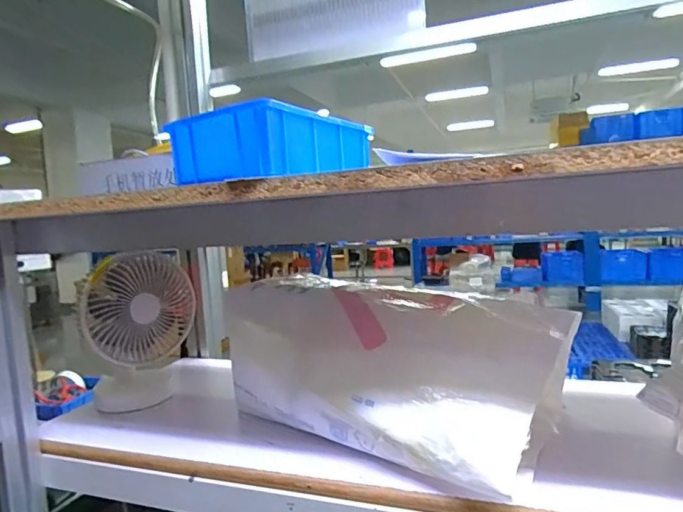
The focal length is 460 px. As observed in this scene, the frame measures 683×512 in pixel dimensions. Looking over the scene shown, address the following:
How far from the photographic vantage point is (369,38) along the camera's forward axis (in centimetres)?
77.1

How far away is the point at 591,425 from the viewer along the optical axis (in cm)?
48.1

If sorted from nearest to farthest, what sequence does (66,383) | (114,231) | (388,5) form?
(114,231) < (388,5) < (66,383)

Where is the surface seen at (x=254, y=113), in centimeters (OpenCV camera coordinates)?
(-7.3, -11.9, 38.8)

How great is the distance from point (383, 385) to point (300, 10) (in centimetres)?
62.5

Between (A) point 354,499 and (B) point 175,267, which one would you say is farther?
(B) point 175,267

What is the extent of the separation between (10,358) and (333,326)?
345 mm

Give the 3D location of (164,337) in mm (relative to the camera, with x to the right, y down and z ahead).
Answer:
(-247, 113, 647)

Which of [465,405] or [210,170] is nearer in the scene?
[465,405]

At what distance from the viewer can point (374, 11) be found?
2.417 ft

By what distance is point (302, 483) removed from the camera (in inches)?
16.77

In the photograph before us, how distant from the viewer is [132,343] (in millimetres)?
601

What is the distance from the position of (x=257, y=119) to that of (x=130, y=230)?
25.7 cm

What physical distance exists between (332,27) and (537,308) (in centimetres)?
56.6

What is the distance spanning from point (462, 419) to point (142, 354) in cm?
44.3

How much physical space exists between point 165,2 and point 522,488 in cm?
86.8

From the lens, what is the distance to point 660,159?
26.8cm

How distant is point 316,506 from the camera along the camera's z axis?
0.415m

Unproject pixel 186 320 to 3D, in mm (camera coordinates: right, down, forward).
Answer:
(-224, 93, 673)

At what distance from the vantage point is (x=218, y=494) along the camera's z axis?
1.551 ft

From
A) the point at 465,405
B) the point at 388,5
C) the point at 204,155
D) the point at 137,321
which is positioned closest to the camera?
the point at 465,405

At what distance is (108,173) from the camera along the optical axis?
0.562m

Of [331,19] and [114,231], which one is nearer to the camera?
[114,231]
